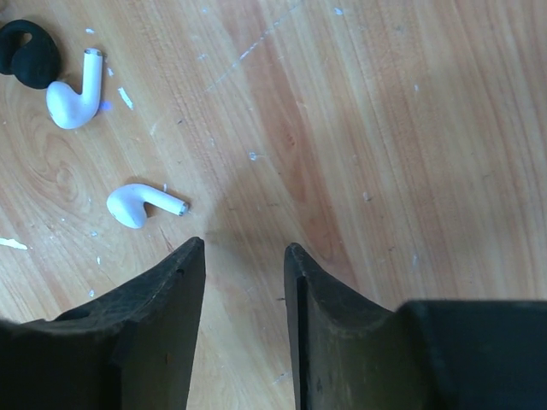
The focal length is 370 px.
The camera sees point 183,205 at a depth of 5.8 inches.
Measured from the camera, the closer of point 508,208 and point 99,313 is point 99,313.
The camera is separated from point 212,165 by 5.6 inches.
